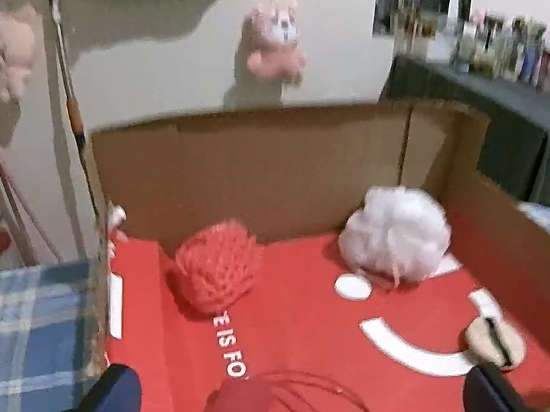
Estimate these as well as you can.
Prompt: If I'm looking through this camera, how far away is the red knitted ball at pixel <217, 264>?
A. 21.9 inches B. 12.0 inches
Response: B. 12.0 inches

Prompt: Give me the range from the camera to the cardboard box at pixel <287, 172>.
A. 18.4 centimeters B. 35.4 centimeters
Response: B. 35.4 centimeters

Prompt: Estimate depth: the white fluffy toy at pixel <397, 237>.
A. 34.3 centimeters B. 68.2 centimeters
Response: A. 34.3 centimeters

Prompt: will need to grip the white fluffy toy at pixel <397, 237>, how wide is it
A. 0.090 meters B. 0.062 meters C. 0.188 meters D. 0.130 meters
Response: A. 0.090 meters

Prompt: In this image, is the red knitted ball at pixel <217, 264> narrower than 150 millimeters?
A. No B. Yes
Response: B. Yes

